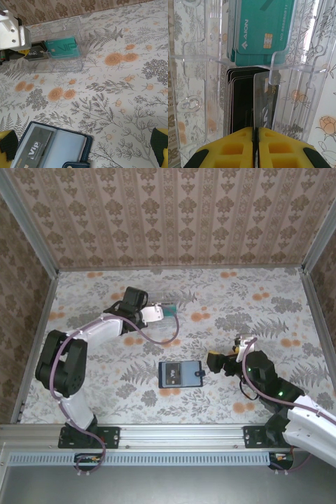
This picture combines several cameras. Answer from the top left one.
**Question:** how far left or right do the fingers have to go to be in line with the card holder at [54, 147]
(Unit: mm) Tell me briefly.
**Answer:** About 53mm to the left, I think.

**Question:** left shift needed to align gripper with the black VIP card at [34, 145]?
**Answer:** Yes.

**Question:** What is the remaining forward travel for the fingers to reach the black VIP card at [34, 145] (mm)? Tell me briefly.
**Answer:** Roughly 123mm.

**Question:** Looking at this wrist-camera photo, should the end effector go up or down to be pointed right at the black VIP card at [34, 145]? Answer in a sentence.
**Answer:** It has to go down to point at the black VIP card at [34, 145].

